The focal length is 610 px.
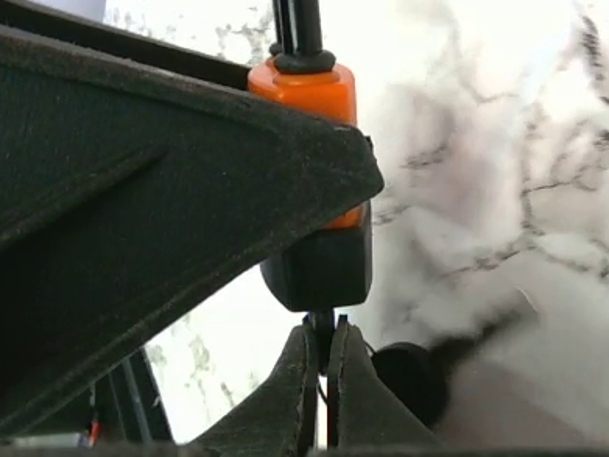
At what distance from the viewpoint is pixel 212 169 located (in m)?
0.097

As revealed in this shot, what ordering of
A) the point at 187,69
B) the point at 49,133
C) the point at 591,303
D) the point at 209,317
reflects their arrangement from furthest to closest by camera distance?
1. the point at 209,317
2. the point at 187,69
3. the point at 591,303
4. the point at 49,133

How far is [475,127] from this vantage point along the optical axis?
0.142m

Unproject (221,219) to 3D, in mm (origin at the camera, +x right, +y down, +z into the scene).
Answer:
(-13, -1, 100)

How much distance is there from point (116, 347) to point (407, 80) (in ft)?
0.357

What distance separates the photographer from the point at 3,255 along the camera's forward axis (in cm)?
9.2

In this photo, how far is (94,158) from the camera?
9.1 cm

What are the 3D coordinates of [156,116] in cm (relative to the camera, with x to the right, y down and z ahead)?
(-2.2, -1.6, 9.3)

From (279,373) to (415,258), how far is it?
0.198ft

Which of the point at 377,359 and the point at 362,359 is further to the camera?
the point at 377,359

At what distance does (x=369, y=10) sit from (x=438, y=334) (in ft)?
0.331

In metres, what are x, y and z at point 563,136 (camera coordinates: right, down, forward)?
(0.052, -0.018, 0.119)

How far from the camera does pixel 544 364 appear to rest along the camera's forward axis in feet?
0.388

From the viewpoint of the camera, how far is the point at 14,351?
0.095m

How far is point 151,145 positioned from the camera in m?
0.094

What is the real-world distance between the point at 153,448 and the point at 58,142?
0.064 metres

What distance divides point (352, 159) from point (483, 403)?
0.067 meters

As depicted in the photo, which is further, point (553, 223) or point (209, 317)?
point (209, 317)

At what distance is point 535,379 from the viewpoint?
0.120 metres

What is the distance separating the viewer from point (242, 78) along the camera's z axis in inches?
5.42

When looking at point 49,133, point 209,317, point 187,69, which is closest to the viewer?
point 49,133

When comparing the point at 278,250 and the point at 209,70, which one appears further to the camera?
the point at 209,70

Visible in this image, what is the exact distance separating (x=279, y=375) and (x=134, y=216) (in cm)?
3.8
